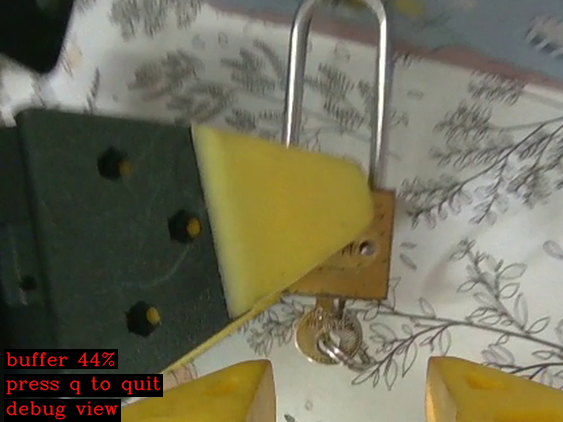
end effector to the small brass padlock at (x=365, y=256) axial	2.9 centimetres
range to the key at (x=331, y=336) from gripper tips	4.5 centimetres
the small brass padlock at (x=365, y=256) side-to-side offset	right: 0.4 centimetres
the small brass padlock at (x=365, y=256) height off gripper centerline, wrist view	up: 0.9 centimetres
